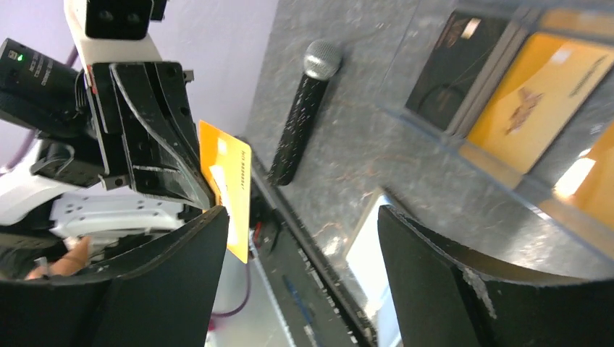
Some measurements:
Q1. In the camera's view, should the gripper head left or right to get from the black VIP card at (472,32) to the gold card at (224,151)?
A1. Left.

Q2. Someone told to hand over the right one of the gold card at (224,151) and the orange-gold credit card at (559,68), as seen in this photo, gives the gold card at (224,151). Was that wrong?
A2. Yes.

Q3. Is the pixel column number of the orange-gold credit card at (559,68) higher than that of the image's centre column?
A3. Yes.

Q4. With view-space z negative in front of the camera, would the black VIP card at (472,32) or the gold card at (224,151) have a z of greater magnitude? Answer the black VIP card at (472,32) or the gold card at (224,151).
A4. The black VIP card.

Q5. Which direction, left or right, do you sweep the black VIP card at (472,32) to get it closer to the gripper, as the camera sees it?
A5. Left.

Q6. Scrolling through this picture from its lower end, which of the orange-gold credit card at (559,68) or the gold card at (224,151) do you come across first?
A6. The gold card.

